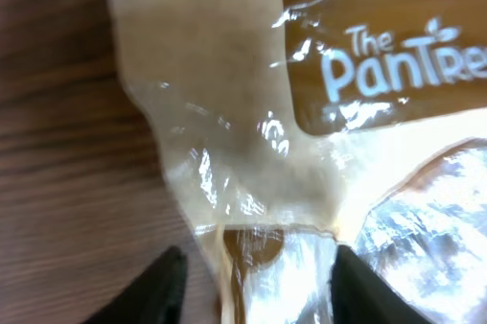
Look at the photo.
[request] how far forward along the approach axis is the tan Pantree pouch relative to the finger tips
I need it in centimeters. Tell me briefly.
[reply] Something like 3.2 cm.
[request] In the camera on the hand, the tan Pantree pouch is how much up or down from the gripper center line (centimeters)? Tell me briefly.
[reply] 4.7 cm up relative to the gripper axis.
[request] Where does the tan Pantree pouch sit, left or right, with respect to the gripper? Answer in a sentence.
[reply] The answer is right.
